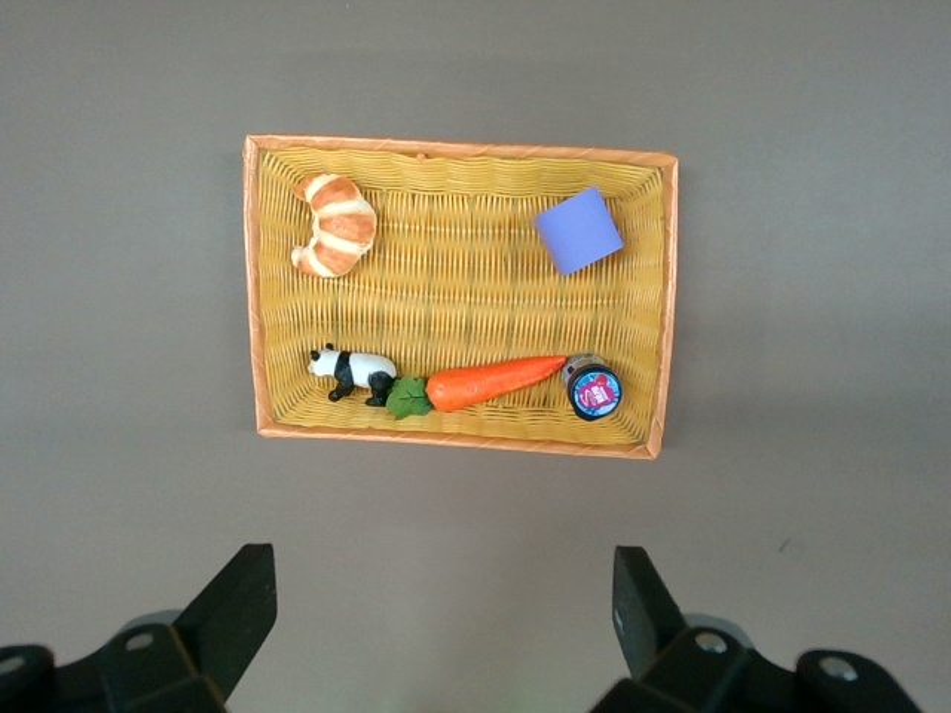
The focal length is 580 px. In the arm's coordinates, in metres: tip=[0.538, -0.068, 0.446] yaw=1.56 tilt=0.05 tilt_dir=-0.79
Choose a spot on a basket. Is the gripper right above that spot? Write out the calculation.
Basket: pixel (456, 285)
Where the gripper would land: (485, 372)
Gap right in the picture ≈ -0.029 m
Gap up in the picture ≈ 0.087 m
Picture right, in the arm's axes = (cos(yaw), sin(yaw)) = (cos(1.56), sin(1.56)) = (0.011, 1.000)
Picture up, in the arm's axes = (-sin(yaw), cos(yaw)) = (-1.000, 0.011)
Move = gap right * picture right + gap up * picture up = -0.029 * (0.011, 1.000) + 0.087 * (-1.000, 0.011) = (-0.087, -0.028) m
Target = tip + move = (0.538, -0.068) + (-0.087, -0.028) = (0.451, -0.096) m
Distance to move = sqrt((-0.087)^2 + (-0.028)^2) = 0.091 m
Lined up (within 0.02 m)? 0.091 >= 0.02, so no
